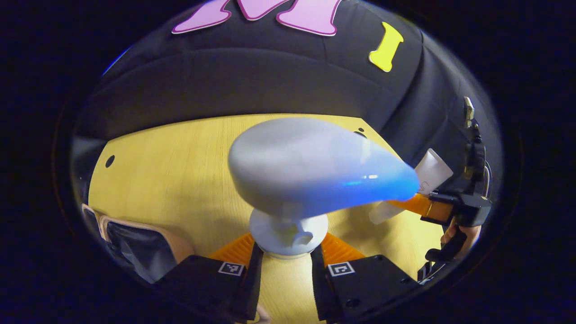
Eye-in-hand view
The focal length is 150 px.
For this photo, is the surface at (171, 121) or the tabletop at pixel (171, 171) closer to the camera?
tabletop at pixel (171, 171)

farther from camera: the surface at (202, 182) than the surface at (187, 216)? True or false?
true

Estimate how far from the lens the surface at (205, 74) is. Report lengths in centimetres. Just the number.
21.8

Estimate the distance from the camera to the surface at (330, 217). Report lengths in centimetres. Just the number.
26.0

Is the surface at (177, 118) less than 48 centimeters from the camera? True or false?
true

